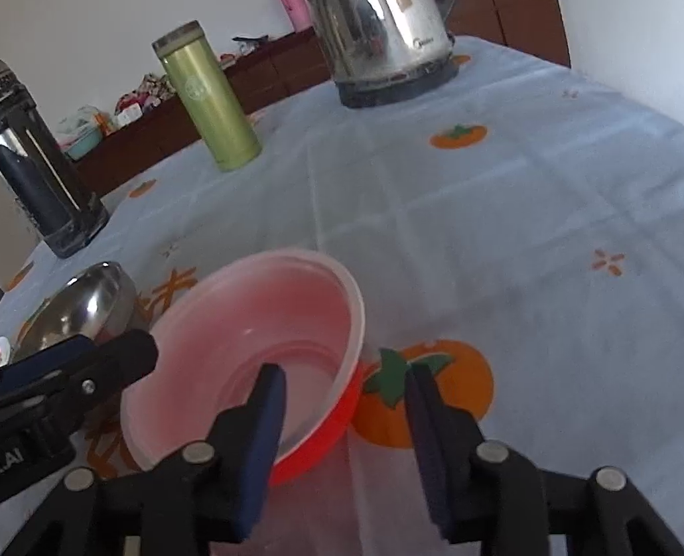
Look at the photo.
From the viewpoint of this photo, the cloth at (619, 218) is 189 mm away.
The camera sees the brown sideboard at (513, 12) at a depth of 1731 mm.
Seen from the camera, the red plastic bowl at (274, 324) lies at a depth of 195 mm.
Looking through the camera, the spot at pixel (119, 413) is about 227 mm away.
